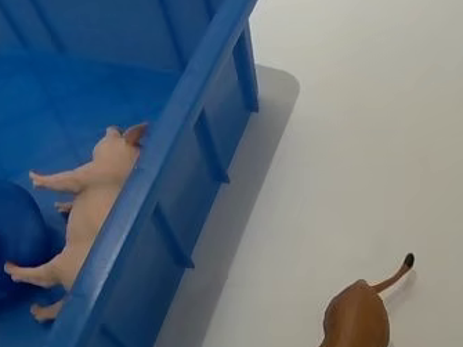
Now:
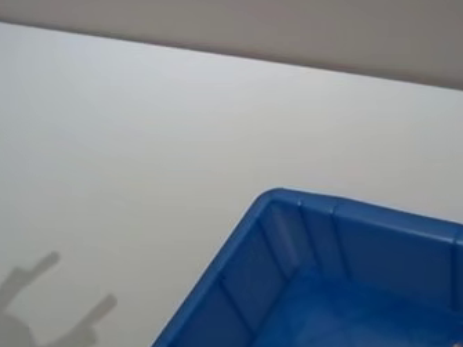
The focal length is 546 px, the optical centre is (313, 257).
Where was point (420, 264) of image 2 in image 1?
[126, 4]
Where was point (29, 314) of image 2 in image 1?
out of view
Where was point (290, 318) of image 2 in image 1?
out of view
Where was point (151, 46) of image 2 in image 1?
out of view
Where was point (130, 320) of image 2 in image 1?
out of view
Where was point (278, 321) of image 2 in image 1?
out of view
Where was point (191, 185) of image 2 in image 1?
out of view
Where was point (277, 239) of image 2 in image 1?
out of view
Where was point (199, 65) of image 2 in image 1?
out of view
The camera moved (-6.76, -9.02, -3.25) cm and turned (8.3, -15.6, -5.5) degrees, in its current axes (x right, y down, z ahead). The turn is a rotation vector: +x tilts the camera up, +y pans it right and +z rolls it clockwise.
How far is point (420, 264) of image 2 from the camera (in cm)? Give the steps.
In image 1: (126, 4)
Lens distortion: small
With the camera's turn undone = (126, 4) rotated by (-8.3, 15.6, 5.5) degrees = (306, 96)
Shift in y = 96 − 264 = -168 px
Pixels from centre = 96 − 257 = -161 px
Depth = (focal length × move down − pixels from centre × move ahead) ÷ shift = (546 × (-9.02) − (-161) × (-3.25)) ÷ (-168) = (-4924.92 − 523.25) ÷ (-168) = -5448.17 ÷ (-168) = 32.4 cm
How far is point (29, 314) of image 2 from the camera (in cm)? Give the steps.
In image 1: out of view, so can't triangulate
Depth ≈ 42.3 cm
